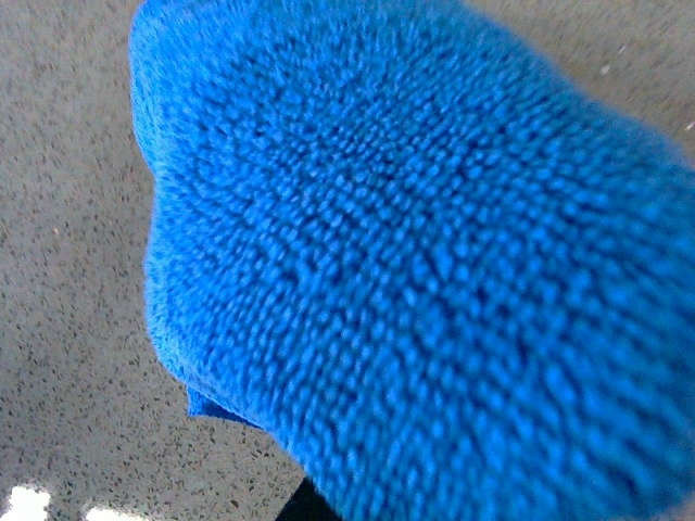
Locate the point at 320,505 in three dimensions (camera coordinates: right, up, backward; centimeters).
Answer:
(-0.4, -3.2, -5.8)

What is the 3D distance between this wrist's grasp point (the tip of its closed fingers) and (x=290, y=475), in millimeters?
138

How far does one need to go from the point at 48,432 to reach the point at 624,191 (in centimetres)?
27.6

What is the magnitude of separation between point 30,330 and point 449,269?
260 millimetres

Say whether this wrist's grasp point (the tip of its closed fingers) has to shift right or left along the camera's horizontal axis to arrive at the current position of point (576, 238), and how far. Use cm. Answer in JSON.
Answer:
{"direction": "right", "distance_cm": 2.3}

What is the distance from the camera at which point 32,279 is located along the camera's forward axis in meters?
0.242

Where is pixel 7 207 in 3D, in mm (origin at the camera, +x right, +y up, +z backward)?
(-200, 34, -252)

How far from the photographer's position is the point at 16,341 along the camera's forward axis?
0.777ft

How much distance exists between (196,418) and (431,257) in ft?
0.640

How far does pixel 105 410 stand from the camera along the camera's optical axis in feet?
0.736

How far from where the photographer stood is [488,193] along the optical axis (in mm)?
65

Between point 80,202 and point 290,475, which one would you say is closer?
point 290,475

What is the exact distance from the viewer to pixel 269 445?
0.211 metres

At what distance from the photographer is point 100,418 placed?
8.82 inches

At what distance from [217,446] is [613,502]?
20.2 cm

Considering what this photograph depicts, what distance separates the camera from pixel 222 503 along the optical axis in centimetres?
21.0

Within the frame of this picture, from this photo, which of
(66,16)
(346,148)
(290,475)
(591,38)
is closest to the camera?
(346,148)

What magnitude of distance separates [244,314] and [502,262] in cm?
4.1

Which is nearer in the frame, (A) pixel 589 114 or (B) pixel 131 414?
(A) pixel 589 114

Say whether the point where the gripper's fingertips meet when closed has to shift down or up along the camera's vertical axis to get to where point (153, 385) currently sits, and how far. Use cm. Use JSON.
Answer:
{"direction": "down", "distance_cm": 4.0}

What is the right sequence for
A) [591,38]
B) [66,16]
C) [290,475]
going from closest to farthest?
1. [290,475]
2. [591,38]
3. [66,16]

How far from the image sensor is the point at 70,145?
25.4 cm

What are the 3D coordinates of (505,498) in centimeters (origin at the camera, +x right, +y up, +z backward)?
(1.9, -2.7, -5.0)

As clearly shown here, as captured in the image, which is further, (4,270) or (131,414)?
(4,270)

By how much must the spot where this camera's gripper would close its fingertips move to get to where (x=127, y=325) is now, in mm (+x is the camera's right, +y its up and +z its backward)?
(-126, -9, -131)

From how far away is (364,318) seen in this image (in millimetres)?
64

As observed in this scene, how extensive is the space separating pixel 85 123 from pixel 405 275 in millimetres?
267
